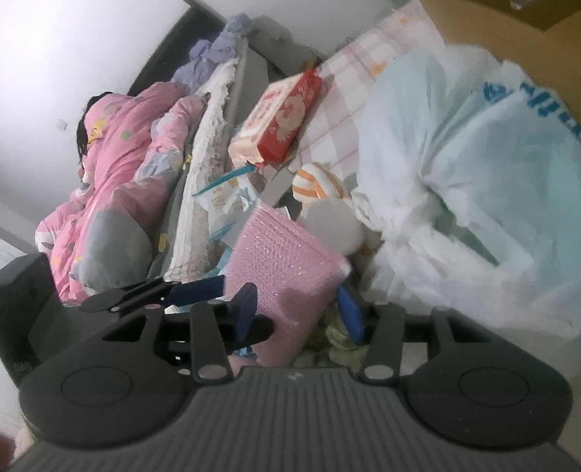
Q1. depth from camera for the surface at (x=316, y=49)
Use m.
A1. Looks like 1.459 meters.

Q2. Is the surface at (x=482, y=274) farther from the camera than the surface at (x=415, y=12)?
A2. Nope

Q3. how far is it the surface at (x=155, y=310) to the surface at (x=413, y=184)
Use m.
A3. roughly 0.104 meters

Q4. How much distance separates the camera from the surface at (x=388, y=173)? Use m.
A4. 0.117 meters from the camera.

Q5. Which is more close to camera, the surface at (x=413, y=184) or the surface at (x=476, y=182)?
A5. The surface at (x=476, y=182).

